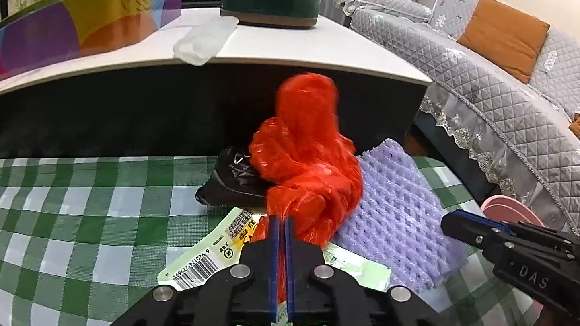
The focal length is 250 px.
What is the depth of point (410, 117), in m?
0.24
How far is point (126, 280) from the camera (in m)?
0.13
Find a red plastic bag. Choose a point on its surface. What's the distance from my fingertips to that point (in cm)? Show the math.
Where the fingertips would meet: at (282, 225), depth ≈ 13.1 cm
Red plastic bag: at (299, 150), depth ≈ 15.1 cm
Forward = object depth - fingertip depth = 15.1 - 13.1 = 2.0 cm
Right of the fingertips ≈ 1.0 cm
Down from the fingertips ≈ -4.1 cm
Distance = sqrt(forward^2 + right^2 + down^2) = sqrt(2.0^2 + 1.0^2 + (-4.1)^2) = 4.7 cm
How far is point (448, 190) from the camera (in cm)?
24.1
